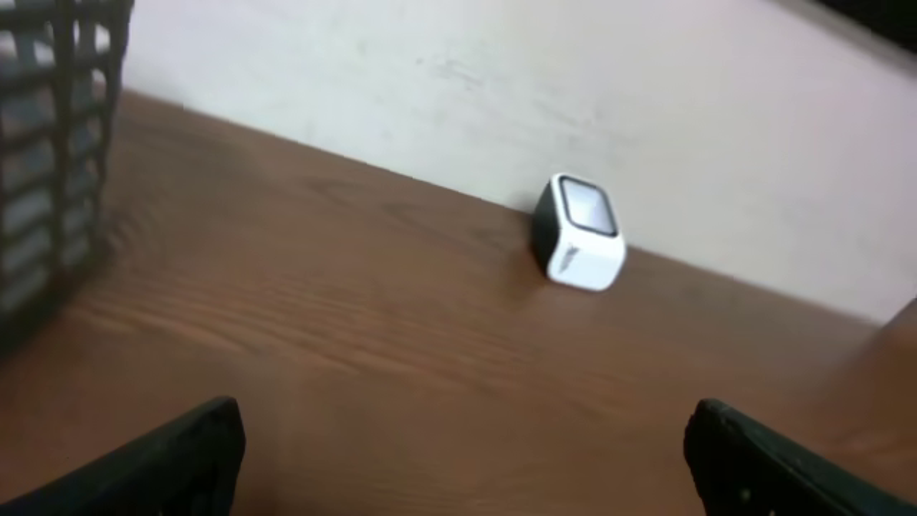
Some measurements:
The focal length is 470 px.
Q1. How far are the pincers' tips from the basket at x=65, y=35 (cm)?
A1. 21 centimetres.

